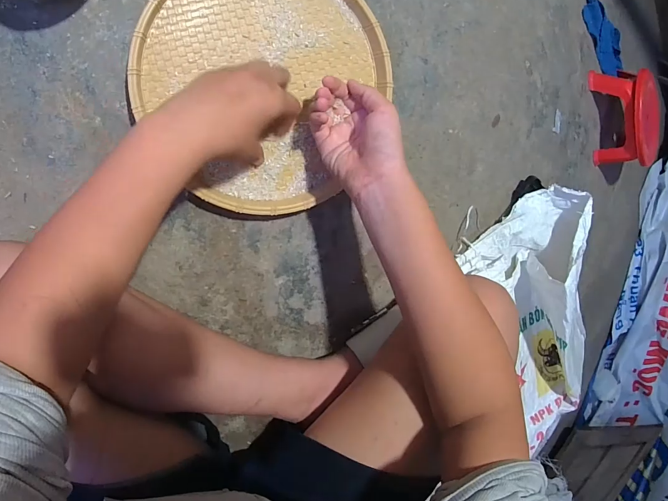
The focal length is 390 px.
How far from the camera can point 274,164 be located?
1.228ft

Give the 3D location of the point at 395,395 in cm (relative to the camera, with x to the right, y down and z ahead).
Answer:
(6.6, 14.1, 35.9)

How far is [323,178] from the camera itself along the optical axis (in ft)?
1.321

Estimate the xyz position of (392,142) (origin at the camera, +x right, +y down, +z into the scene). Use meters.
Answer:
(0.052, -0.089, 0.316)

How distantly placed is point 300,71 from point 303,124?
5.4 cm

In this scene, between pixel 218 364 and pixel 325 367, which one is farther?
pixel 325 367

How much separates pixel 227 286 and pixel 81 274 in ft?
0.706

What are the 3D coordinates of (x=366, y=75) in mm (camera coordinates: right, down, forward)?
(43, -189, 395)

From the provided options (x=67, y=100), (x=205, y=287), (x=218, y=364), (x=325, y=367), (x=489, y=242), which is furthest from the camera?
(x=489, y=242)

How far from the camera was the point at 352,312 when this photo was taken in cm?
49.9

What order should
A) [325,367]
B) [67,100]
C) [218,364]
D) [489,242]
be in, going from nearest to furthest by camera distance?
1. [67,100]
2. [218,364]
3. [325,367]
4. [489,242]

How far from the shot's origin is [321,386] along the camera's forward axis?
1.428 feet

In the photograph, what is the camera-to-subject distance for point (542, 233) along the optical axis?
58.1cm

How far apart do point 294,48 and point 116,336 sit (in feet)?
1.039

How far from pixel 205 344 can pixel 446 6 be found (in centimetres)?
50.4

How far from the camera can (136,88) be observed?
11.00 inches

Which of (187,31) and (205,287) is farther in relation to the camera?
(205,287)

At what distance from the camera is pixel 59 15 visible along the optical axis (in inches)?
9.31

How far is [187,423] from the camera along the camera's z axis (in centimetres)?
39.3

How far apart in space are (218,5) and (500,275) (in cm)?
50.2

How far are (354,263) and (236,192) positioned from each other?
0.590ft

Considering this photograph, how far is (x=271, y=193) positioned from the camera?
1.254 ft
